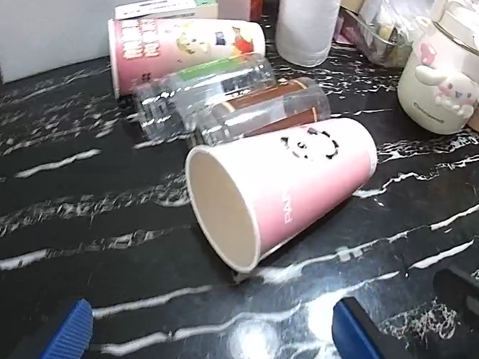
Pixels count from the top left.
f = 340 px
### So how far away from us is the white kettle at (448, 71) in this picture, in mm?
264 mm

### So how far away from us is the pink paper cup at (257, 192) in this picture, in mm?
196 mm

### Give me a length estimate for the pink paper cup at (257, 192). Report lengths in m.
0.141 m

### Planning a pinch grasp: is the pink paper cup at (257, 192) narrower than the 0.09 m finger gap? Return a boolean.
true

